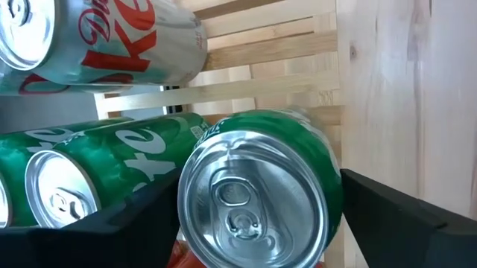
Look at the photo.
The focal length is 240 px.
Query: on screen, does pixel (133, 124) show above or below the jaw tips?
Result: above
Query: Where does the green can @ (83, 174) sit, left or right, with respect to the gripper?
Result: left
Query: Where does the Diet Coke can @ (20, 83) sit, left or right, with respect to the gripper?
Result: left
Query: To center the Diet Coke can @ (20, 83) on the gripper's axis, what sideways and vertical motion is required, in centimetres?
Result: 14.4 to the left; 3.6 up
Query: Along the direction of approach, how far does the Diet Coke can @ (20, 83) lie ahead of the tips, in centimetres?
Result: 5.0
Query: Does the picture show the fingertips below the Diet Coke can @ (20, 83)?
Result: yes
